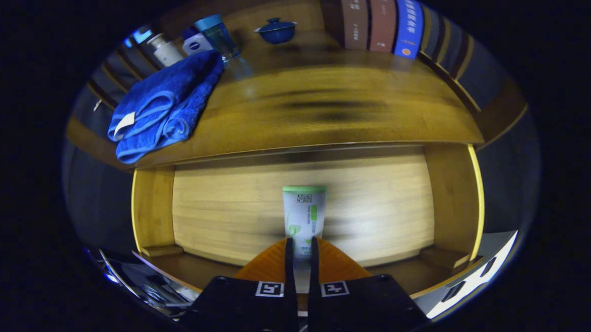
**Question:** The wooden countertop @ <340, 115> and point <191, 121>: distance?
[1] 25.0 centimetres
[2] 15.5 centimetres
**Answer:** 2

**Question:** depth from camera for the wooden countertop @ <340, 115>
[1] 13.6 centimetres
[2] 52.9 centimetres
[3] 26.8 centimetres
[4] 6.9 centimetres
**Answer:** 1

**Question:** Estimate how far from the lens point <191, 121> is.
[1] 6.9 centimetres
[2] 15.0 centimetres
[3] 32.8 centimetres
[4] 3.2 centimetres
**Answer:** 2

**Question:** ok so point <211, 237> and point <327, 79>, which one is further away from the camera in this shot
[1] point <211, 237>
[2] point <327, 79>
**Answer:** 1

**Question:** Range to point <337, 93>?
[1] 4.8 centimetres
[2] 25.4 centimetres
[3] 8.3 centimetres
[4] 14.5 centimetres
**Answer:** 4

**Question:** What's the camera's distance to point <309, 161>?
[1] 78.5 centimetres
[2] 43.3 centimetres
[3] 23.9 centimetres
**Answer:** 3

